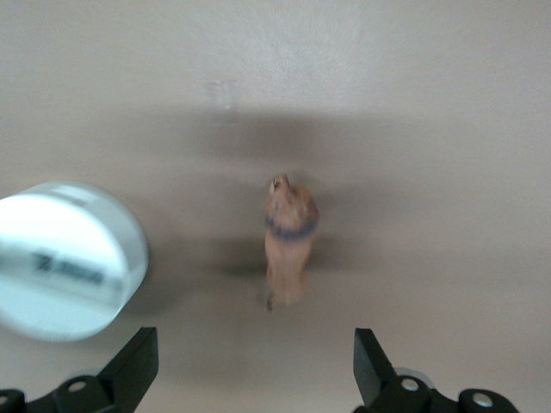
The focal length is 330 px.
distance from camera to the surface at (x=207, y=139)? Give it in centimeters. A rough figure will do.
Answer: 25 centimeters.
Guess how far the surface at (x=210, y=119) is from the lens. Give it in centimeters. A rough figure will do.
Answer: 24 centimeters.
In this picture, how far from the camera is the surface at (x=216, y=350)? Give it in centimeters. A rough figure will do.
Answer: 31 centimeters.
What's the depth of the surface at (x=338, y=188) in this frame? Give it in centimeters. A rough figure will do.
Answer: 26 centimeters.
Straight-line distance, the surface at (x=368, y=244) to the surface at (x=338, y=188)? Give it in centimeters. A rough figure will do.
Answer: 5 centimeters.
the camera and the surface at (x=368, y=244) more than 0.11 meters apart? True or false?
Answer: True.
